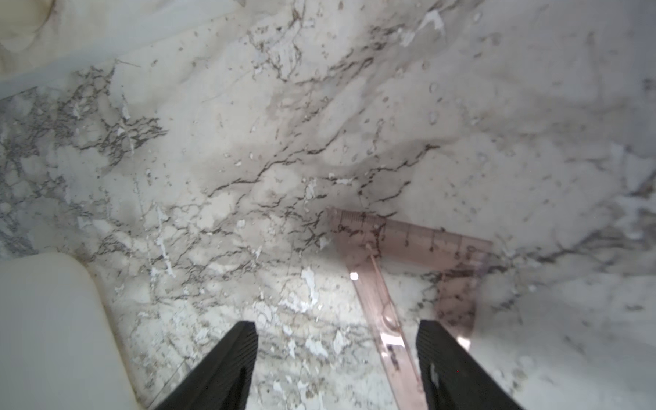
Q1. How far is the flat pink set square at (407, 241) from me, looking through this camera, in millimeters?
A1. 106 mm.

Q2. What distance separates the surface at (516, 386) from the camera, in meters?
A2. 0.099 m.

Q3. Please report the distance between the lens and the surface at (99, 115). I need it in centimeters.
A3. 16.9 cm.

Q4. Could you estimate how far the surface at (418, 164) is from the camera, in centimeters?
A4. 10.0 cm.

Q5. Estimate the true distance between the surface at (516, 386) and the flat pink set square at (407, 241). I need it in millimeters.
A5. 67 mm.

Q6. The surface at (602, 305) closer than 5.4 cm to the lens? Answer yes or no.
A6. No.

